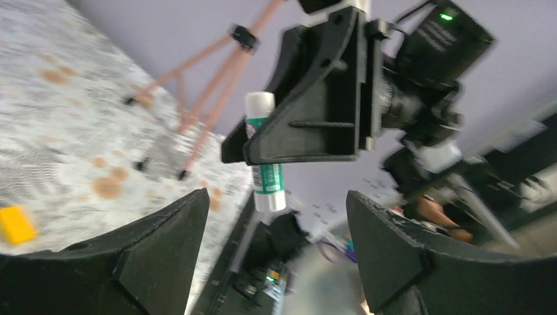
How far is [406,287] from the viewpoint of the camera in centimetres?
7.8

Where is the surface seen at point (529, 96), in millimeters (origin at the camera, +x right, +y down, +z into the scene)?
(599, -155, 672)

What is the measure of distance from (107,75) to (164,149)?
0.23m

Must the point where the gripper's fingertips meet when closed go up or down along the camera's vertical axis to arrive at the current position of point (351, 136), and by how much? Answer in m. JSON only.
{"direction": "up", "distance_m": 0.034}

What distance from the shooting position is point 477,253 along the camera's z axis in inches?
2.63

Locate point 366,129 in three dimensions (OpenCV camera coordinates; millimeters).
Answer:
(61, -22, 199)

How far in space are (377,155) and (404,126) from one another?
543mm

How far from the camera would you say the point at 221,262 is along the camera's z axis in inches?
22.00

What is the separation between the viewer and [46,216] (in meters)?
0.39

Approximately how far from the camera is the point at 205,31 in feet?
2.42

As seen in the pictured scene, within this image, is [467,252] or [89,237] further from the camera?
[89,237]

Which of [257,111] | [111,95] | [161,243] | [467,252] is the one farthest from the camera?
[111,95]

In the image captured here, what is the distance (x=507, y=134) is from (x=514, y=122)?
33 mm

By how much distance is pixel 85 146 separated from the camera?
0.50m

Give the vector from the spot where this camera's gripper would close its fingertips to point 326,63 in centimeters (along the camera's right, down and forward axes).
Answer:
(3.2, -8.1, 3.0)

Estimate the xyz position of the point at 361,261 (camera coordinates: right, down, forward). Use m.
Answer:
(0.035, 0.043, 0.120)

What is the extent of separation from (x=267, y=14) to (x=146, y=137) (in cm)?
36.4

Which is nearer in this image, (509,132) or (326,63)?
(326,63)

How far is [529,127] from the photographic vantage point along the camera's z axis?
779 mm

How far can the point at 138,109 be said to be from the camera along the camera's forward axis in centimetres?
66.1

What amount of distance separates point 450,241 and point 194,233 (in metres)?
0.10

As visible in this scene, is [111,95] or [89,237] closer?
[89,237]

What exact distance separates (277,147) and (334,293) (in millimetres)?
690

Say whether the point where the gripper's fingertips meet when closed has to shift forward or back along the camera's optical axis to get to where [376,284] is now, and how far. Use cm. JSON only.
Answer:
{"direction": "back", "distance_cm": 4.7}

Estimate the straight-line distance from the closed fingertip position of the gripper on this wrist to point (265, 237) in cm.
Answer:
50.0

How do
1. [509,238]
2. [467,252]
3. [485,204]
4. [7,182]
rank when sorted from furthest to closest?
[485,204] → [509,238] → [7,182] → [467,252]

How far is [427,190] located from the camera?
510 millimetres
